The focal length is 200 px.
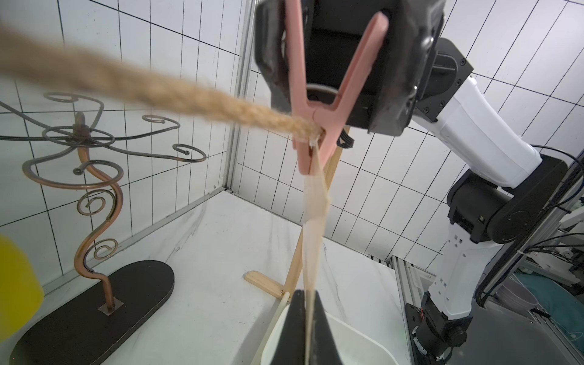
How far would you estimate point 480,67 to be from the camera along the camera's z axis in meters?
0.52

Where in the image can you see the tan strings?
(176, 92)

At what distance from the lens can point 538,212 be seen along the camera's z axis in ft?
1.00

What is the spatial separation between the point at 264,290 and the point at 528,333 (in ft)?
2.66

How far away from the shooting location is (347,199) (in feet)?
2.40

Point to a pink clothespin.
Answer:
(330, 122)

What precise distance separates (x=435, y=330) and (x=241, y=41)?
2.908 feet

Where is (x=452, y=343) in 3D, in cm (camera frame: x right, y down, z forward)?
(31.4, 31.3, 42.8)

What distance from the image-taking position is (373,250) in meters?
0.77

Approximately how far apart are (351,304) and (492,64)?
67.0cm

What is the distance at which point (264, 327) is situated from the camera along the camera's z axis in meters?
0.42

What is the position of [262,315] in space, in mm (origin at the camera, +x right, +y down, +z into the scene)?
(-84, 267, 442)

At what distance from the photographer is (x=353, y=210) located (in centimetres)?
73.9

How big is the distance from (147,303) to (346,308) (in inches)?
16.95

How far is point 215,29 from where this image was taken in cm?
54.4

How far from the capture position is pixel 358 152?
2.195 ft

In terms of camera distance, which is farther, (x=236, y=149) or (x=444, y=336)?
(x=236, y=149)

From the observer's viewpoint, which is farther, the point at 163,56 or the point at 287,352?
the point at 163,56
